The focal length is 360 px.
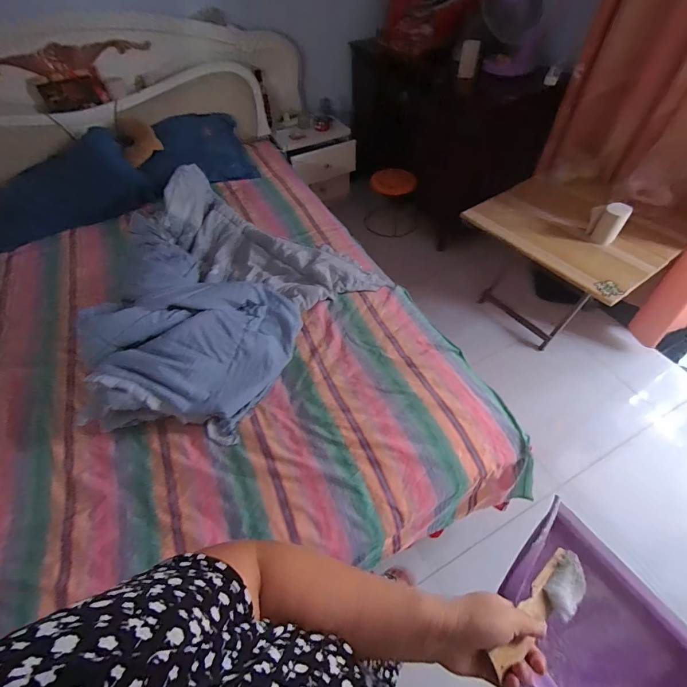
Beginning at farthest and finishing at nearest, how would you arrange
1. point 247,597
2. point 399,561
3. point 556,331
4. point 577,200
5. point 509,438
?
point 556,331 → point 577,200 → point 399,561 → point 509,438 → point 247,597

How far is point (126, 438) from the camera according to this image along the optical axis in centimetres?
100.6

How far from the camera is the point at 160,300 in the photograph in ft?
3.453

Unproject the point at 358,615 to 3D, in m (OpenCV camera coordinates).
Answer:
(0.014, 0.259, 0.344)

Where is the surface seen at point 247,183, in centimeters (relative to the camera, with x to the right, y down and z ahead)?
(-47.5, -79.2, 178.6)

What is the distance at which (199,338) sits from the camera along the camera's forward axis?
3.351 ft

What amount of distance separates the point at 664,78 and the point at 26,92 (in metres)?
2.699

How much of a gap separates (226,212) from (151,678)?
5.445ft

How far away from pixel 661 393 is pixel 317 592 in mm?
2091

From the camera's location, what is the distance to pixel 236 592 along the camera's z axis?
11.97 inches

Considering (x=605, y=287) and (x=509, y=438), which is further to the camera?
(x=605, y=287)

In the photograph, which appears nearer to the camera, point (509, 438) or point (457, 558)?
point (509, 438)

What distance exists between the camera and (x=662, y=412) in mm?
1717

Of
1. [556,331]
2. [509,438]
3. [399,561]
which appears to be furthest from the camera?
[556,331]

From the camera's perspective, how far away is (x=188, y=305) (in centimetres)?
106.6

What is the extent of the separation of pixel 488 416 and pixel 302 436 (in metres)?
0.525

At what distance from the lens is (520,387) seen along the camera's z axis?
187.2 centimetres

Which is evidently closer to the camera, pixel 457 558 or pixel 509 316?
pixel 457 558

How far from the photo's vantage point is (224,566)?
0.322m

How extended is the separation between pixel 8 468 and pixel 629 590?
1463mm

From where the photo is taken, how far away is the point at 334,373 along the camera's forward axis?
1128 millimetres

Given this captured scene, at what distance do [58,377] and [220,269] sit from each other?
62.7cm

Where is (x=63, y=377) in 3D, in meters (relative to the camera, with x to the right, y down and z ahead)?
(-0.857, 0.105, 1.109)
